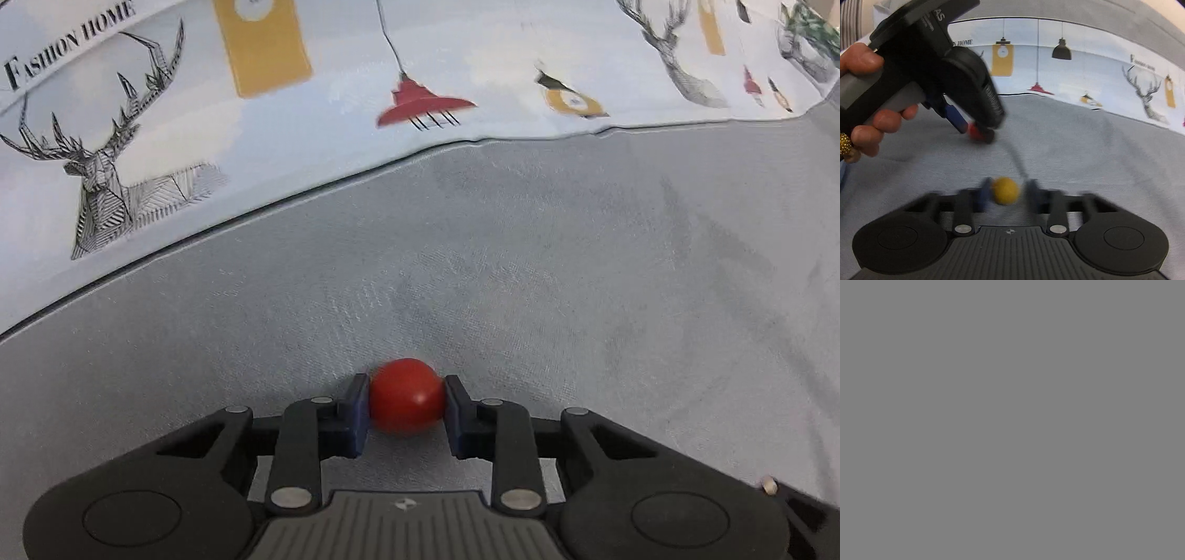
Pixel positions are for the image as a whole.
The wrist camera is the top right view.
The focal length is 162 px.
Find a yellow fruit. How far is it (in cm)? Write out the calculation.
Location: (1005, 193)
Edges: (1003, 176), (1009, 204)
Apparent size = sqrt((1009 - 1003)^2 + (204 - 176)^2) = 29 px
True size: about 2.5 cm
Depth = focal length * true size / apparent size = 162 * 2.5 / 29 = 14.0 cm
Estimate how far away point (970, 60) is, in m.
0.10
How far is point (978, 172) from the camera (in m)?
0.17
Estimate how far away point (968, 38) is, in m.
0.39
